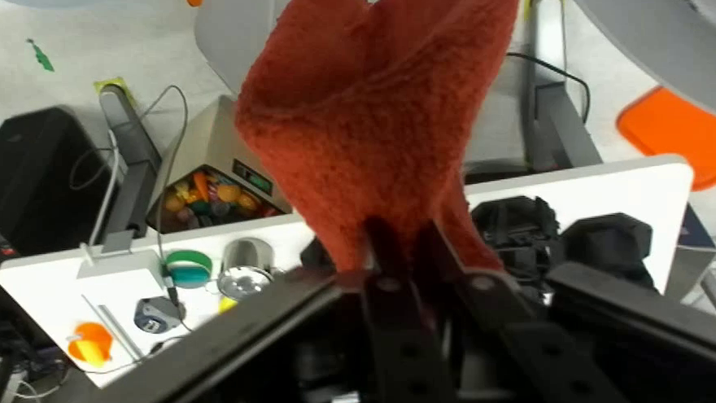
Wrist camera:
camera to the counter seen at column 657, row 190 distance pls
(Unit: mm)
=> 910 millimetres
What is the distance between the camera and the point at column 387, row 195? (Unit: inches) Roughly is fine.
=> 6 inches
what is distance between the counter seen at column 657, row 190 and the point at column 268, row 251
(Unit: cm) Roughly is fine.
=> 60 centimetres
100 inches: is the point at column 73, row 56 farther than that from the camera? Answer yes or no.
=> no
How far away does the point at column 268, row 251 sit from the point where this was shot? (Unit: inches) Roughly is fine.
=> 39 inches
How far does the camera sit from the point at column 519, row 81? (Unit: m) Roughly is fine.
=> 1.51 metres
